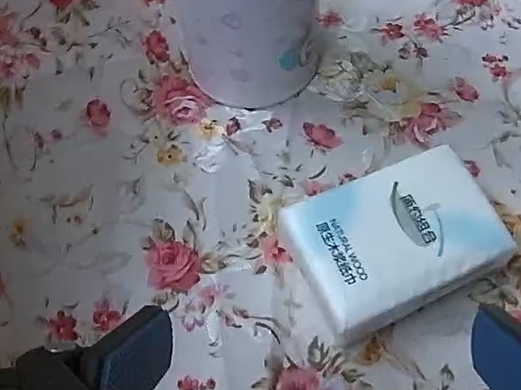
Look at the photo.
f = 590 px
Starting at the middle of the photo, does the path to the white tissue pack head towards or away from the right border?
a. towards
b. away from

a

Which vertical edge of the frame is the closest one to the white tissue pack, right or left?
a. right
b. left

a

